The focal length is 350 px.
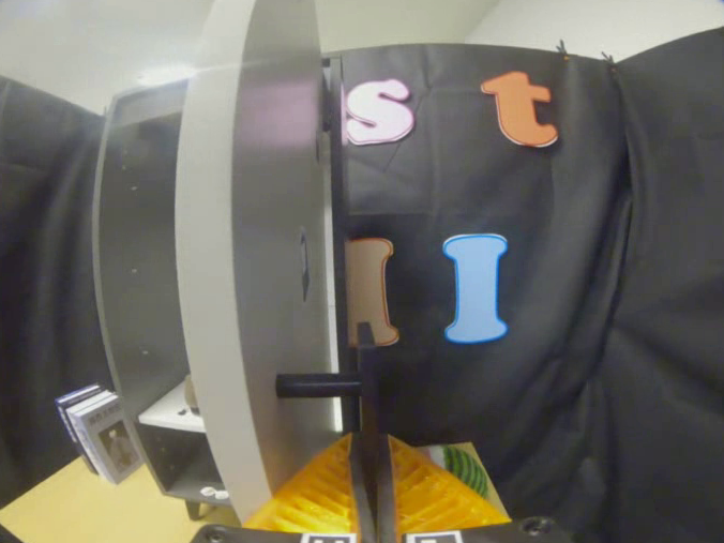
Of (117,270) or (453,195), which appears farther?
(453,195)

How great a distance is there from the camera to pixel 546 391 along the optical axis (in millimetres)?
816

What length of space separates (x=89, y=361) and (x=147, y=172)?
761mm

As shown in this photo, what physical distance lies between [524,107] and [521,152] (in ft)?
0.51

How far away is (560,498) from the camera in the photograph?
83.3cm

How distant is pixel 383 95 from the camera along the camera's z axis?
842 millimetres

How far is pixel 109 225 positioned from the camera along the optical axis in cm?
43.6

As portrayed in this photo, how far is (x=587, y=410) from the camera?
79.7 cm

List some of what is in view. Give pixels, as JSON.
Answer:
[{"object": "shoe cabinet door", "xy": [249, 253]}, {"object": "tan floor", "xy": [105, 531]}]

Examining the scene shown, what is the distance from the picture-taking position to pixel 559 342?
0.79 m

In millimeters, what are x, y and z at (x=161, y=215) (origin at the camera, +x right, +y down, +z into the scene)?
(-388, -131, 595)

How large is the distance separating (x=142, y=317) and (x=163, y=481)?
357 millimetres

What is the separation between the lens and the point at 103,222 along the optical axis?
1.373ft

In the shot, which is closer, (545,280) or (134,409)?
(134,409)

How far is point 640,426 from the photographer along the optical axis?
589mm

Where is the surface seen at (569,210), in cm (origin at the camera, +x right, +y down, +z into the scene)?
(50.9, -18.4, 75.3)

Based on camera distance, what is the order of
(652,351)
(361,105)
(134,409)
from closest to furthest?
(134,409)
(652,351)
(361,105)

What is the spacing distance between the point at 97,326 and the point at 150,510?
26.84 inches
